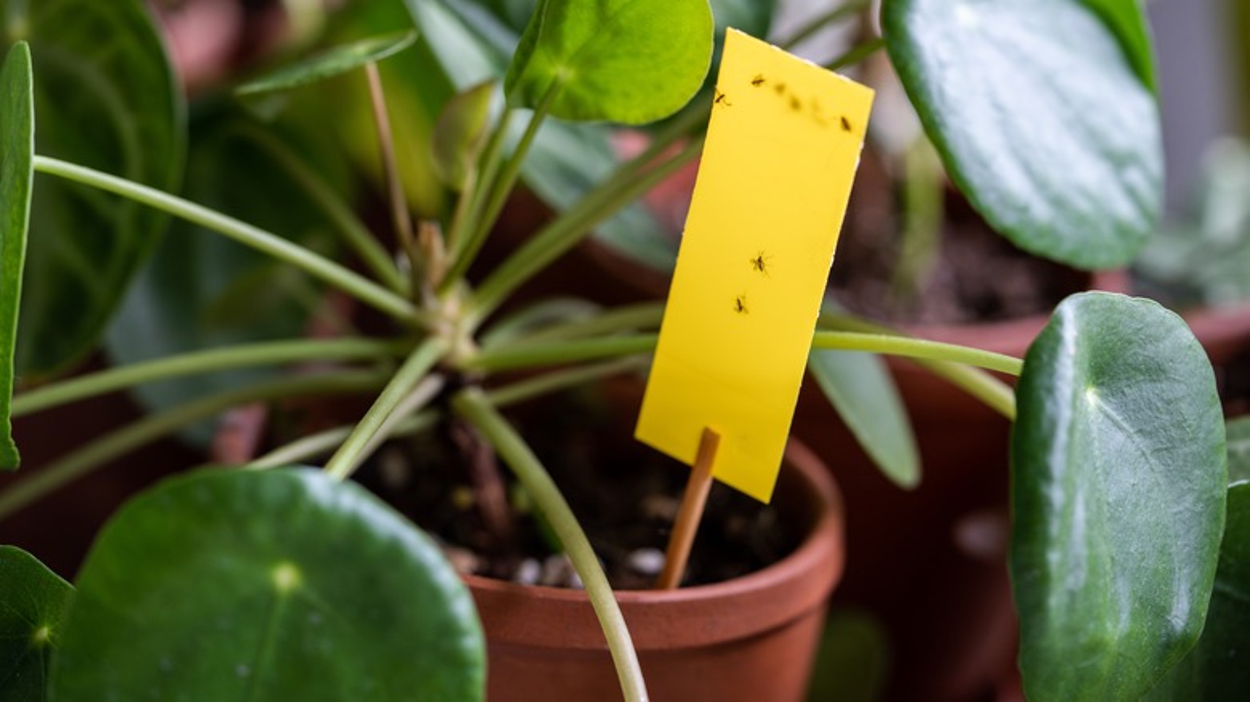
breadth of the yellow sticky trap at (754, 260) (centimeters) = 3.4
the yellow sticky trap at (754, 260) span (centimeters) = 9.7
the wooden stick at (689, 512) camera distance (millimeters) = 459
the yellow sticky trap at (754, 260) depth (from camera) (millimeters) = 426
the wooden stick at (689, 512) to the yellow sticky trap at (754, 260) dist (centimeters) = 7.0
